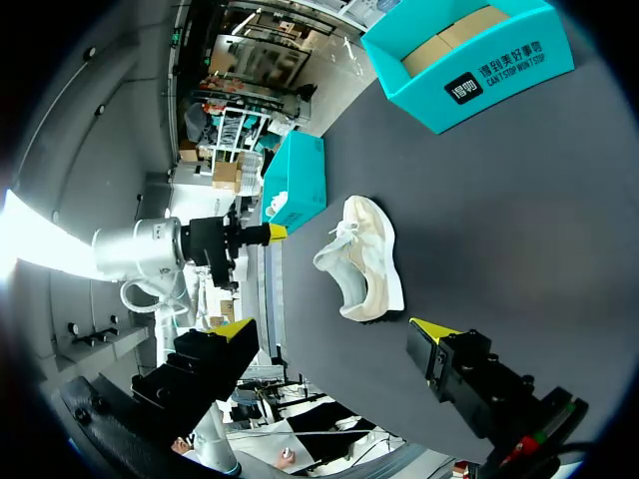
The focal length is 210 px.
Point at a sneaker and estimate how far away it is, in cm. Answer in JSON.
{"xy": [357, 258], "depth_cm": 38.9}
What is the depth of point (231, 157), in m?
3.923
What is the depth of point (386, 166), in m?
0.457
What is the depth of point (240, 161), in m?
2.717
